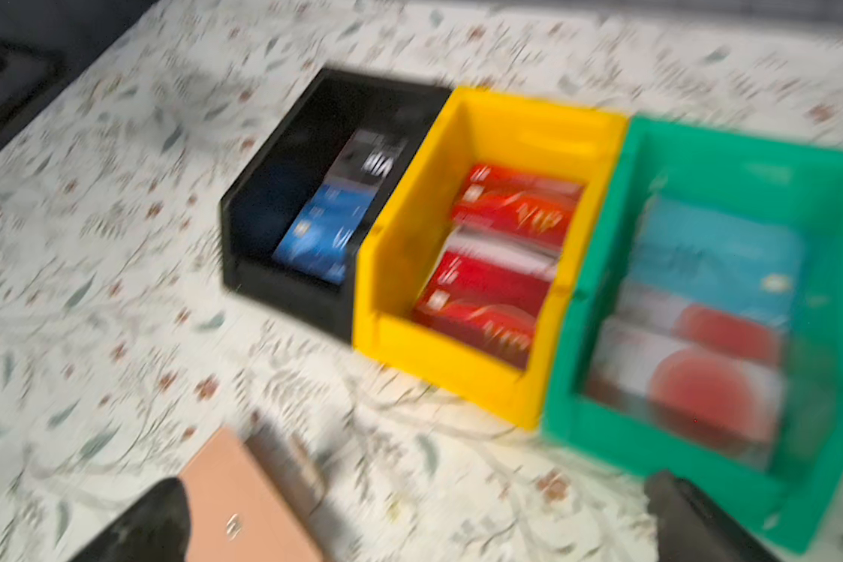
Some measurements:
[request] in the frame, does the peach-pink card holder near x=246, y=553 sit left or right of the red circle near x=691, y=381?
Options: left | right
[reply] left
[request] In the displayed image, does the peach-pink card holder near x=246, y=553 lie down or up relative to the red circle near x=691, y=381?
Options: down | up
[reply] down
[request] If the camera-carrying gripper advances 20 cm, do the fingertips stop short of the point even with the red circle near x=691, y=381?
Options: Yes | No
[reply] No
